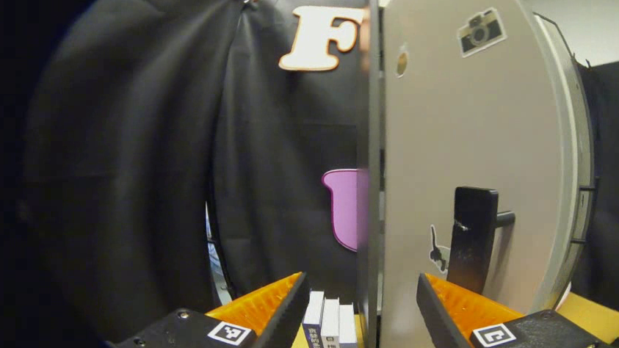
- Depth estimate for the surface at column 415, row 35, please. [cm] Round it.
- About 21 cm from the camera.
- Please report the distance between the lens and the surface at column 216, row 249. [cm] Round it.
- The camera is 66 cm from the surface at column 216, row 249.
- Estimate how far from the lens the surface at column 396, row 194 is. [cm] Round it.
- Roughly 28 cm from the viewpoint.
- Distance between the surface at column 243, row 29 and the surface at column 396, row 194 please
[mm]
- Roughly 781 mm.
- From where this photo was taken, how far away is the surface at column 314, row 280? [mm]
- Depth: 694 mm.
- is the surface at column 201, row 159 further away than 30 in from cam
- No.
